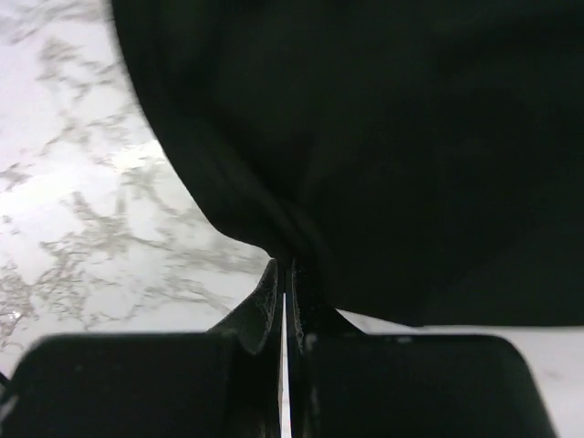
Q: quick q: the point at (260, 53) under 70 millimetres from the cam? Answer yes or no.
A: No
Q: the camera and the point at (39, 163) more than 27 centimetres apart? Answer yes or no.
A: No
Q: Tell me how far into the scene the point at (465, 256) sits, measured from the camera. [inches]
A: 6.1 inches
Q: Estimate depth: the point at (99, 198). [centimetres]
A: 15.5 centimetres
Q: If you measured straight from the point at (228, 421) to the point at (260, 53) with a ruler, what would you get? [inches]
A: 4.7 inches
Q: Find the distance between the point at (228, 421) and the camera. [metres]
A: 0.037 metres
